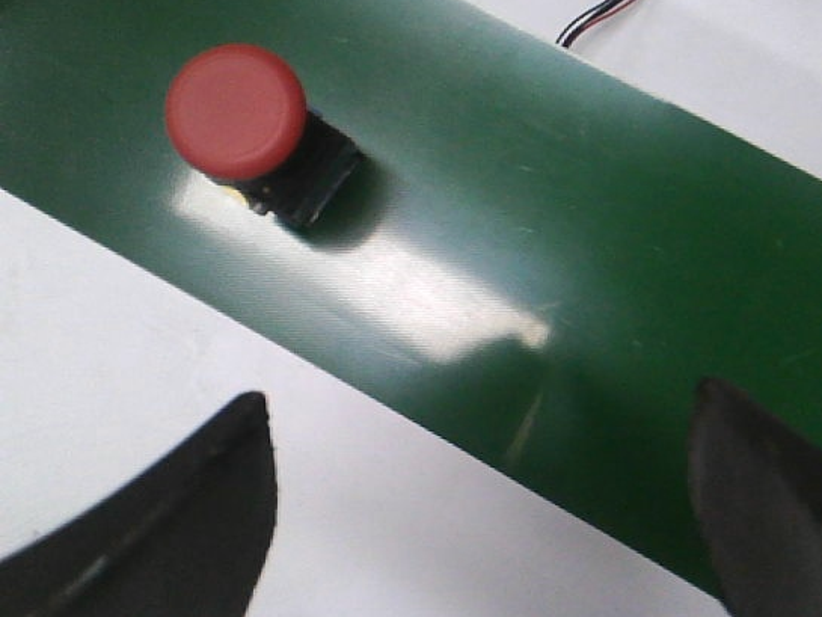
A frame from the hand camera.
Input: need width of the red button at <236, 107>
(in meters) Reply in plain English.
Output: A gripper closing on the red button at <236, 107> needs an opening of about 0.034 m.
